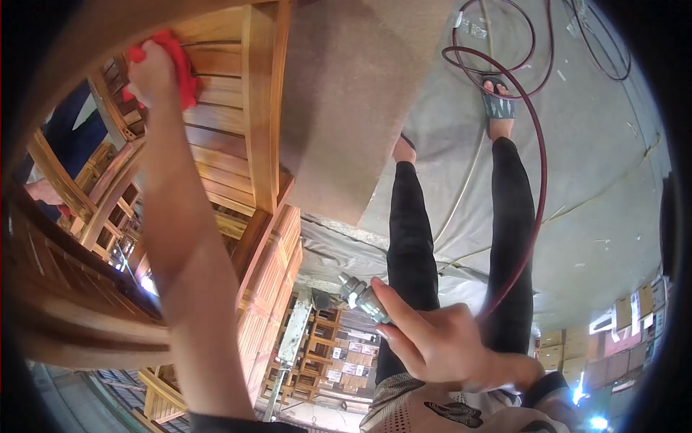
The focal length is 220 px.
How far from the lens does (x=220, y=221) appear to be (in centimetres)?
99.3

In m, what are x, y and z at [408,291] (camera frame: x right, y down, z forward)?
(0.166, 0.151, 0.501)

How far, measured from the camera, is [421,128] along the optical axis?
2.201ft

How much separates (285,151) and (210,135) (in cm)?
21.8

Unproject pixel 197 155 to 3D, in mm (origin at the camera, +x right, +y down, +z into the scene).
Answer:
(-284, -145, 360)

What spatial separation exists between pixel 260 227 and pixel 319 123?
24.8 cm

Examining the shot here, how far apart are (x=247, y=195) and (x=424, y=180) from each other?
73.2cm

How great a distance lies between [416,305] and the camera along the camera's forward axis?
1.606ft

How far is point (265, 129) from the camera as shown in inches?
10.87

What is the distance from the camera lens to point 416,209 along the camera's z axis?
60.5cm

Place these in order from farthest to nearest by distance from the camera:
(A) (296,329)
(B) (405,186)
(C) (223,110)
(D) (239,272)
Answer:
(A) (296,329) > (B) (405,186) > (D) (239,272) > (C) (223,110)

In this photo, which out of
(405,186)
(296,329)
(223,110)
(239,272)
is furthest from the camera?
(296,329)

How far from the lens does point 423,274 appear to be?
495 mm

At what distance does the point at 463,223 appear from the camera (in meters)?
1.020

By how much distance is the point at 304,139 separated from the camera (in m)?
0.451

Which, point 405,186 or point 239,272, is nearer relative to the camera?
point 239,272

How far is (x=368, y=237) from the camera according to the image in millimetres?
1381

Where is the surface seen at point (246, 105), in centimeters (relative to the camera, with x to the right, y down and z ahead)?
(-12.5, -16.4, 24.6)

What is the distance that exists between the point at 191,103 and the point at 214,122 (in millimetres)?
53

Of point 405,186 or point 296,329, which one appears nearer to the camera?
point 405,186

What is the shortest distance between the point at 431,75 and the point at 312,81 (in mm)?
409

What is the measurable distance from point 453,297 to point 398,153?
6.544 feet
